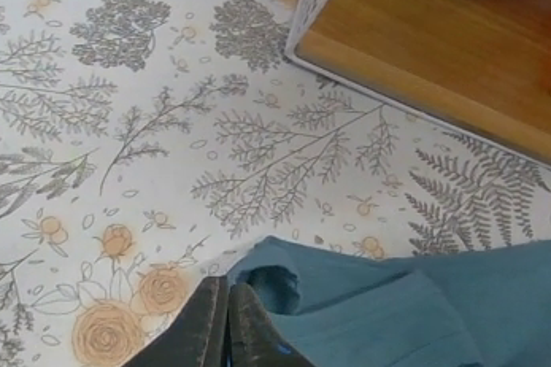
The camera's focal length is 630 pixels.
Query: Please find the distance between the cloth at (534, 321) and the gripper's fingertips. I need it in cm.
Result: roughly 34.5 cm
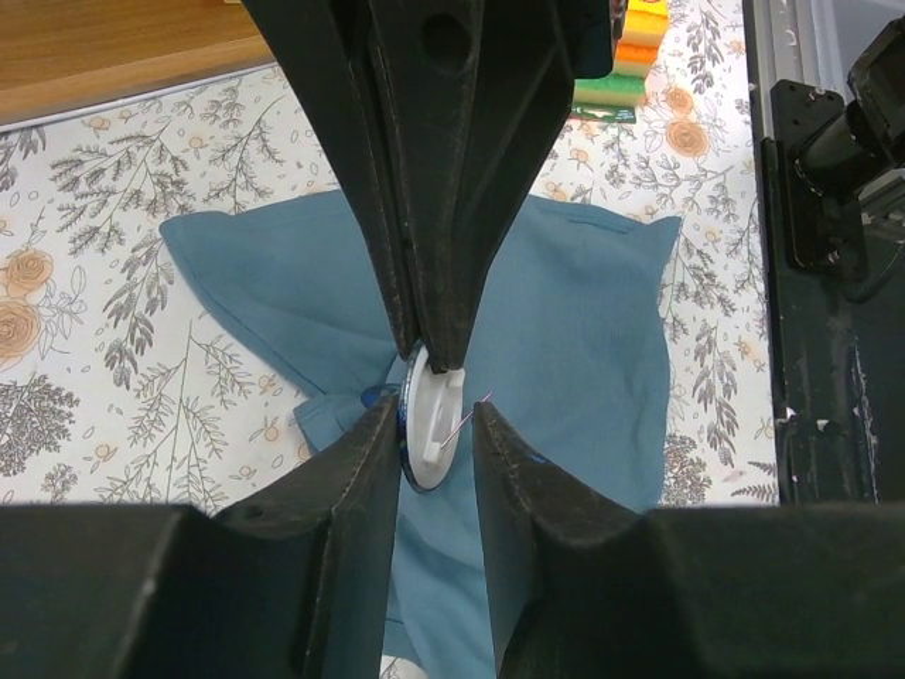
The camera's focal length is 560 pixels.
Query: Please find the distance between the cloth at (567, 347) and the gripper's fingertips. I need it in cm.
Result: roughly 25.6 cm
